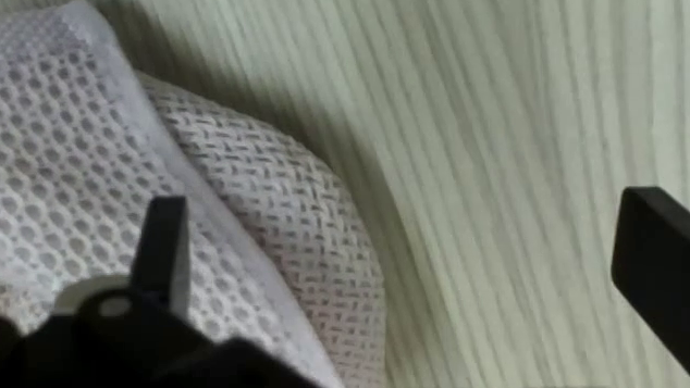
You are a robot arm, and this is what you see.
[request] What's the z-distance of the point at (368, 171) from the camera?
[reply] ~239 millimetres
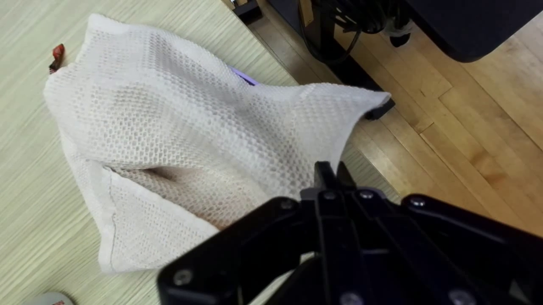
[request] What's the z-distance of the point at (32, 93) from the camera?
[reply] ~358 millimetres
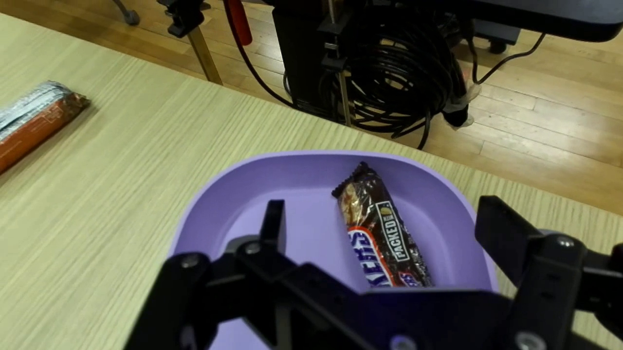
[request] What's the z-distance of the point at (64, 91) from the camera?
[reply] ~301 millimetres
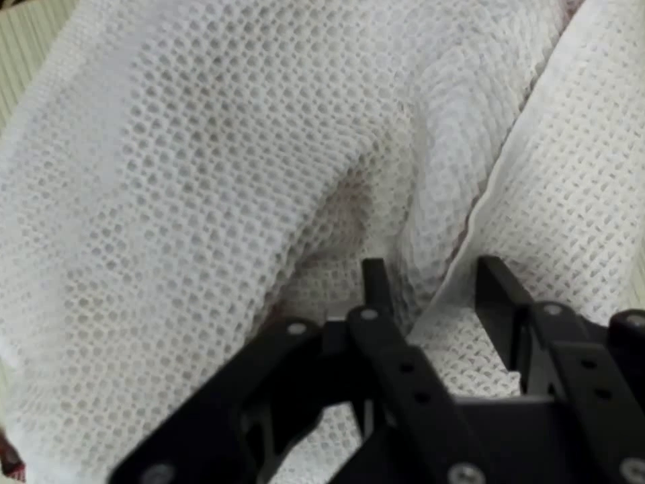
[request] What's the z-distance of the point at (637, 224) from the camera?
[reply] ~162 millimetres
